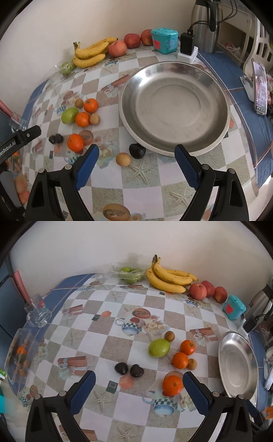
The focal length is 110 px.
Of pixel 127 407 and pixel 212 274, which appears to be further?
pixel 212 274

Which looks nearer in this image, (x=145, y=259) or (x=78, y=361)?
(x=78, y=361)

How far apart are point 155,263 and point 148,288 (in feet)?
0.368

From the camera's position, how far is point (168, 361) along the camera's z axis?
0.226 metres

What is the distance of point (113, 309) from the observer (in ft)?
1.003

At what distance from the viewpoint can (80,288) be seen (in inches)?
15.14

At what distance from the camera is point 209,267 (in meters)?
0.309

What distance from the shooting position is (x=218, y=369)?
0.211 meters

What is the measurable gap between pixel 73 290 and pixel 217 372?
0.629 metres

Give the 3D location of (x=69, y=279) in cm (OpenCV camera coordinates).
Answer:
(-42.3, -37.7, 46.0)

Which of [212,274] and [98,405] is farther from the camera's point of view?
[212,274]

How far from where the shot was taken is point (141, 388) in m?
0.196

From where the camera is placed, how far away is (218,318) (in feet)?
0.991

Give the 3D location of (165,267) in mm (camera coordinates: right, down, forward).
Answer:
(125, -337, 388)

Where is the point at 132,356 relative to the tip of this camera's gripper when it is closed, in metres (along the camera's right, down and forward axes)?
(-0.012, 0.001, 0.101)

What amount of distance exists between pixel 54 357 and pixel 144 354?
24.6 centimetres

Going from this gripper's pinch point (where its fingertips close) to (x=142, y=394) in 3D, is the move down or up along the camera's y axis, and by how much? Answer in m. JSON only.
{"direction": "down", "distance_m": 0.072}

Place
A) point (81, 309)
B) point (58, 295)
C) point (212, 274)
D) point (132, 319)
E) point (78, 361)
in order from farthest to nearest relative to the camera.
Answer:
point (58, 295), point (212, 274), point (81, 309), point (132, 319), point (78, 361)

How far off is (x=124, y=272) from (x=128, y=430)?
0.477 metres

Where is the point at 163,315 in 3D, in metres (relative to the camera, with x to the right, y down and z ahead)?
(0.073, -0.073, 0.294)

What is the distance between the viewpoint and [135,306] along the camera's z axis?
312 millimetres

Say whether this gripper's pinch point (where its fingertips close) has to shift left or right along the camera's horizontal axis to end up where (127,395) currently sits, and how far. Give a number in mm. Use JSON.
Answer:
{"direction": "left", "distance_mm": 21}

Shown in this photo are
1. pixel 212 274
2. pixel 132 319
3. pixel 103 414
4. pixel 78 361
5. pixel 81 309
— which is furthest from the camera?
pixel 212 274

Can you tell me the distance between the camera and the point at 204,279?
1.212 feet

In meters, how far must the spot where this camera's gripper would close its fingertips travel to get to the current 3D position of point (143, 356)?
0.102

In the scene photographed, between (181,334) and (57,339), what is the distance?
35.9 cm

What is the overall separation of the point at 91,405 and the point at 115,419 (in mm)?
59
